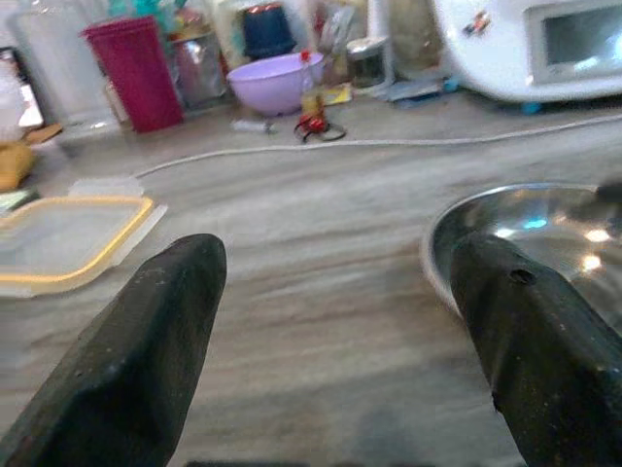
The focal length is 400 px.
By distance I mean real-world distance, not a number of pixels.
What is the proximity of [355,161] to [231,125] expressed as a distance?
0.789 feet

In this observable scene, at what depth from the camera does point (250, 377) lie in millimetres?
189

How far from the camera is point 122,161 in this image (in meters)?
0.498

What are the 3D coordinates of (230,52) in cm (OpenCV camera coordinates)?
(-13.7, -29.1, 63.7)

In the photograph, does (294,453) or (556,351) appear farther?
(294,453)

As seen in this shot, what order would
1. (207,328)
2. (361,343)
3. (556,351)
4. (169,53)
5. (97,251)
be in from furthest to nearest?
(169,53) > (97,251) > (361,343) > (207,328) > (556,351)

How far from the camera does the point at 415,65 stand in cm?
58.6

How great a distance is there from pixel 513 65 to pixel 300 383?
0.373 m

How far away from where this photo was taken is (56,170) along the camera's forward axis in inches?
20.40

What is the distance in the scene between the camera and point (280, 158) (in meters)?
0.420

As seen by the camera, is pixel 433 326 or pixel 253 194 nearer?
pixel 433 326

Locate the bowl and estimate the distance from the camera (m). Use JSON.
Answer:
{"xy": [545, 224], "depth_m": 0.238}

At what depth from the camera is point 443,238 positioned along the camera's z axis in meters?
0.225

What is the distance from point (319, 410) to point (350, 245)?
11.9cm

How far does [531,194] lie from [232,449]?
0.213 m

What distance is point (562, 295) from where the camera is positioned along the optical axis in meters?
0.068

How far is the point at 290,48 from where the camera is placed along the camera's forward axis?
24.37 inches

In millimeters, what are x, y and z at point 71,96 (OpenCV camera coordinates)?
(-409, -228, 660)
